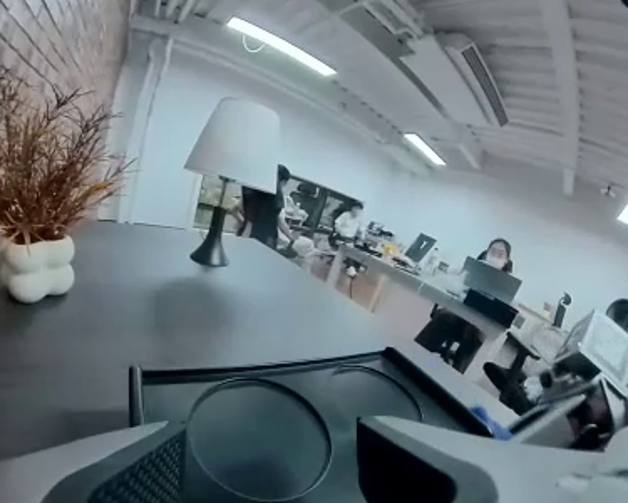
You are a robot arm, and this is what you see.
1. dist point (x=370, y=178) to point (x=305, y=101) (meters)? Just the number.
1.90
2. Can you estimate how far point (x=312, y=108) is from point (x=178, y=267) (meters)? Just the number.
3.95
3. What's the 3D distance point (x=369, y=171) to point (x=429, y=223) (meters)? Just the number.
1.40
